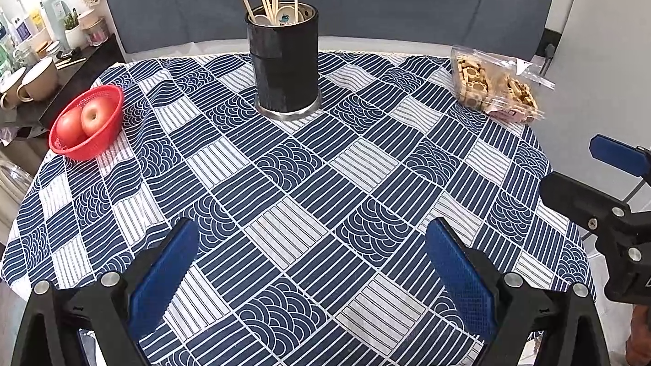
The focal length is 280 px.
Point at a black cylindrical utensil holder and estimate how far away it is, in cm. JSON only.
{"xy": [284, 52], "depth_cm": 37.2}
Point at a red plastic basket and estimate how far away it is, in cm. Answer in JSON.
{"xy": [91, 147], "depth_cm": 36.7}
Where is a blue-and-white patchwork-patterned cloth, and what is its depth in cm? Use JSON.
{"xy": [312, 282], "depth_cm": 28.2}
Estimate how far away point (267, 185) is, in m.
0.369
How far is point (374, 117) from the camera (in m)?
0.455
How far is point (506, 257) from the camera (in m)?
0.281
